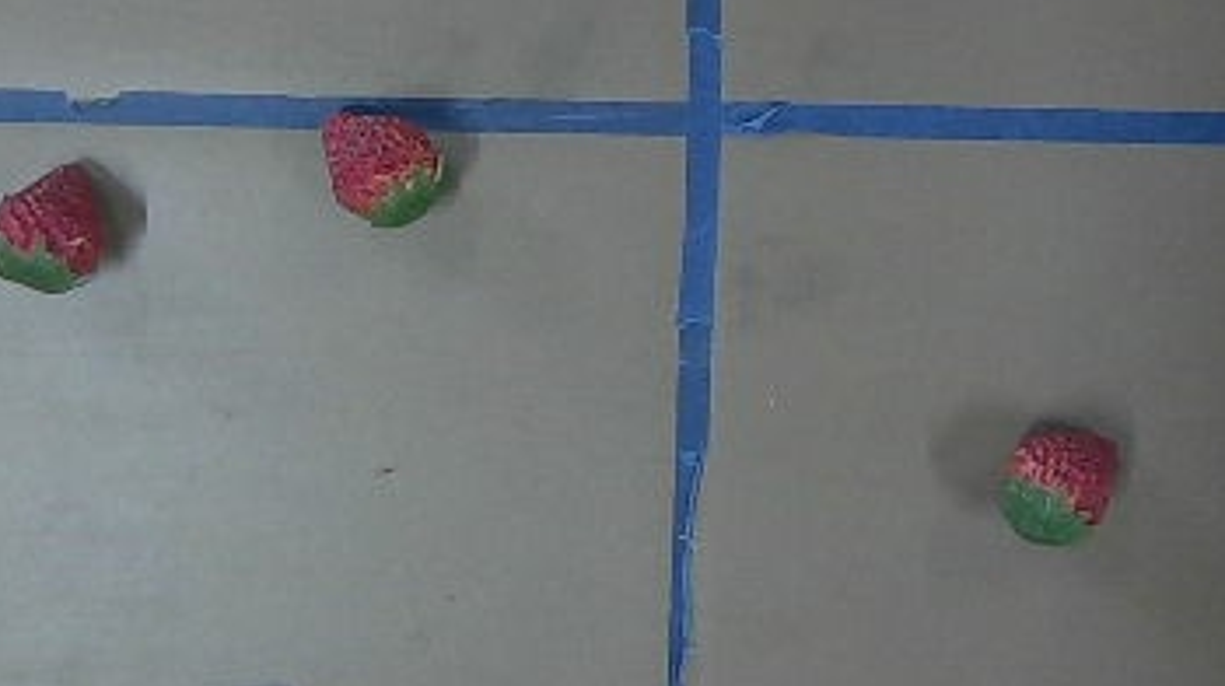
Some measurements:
The red strawberry at 383,159 is roughly 3.1 centimetres across.
The depth of the red strawberry at 383,159 is 45.7 centimetres.
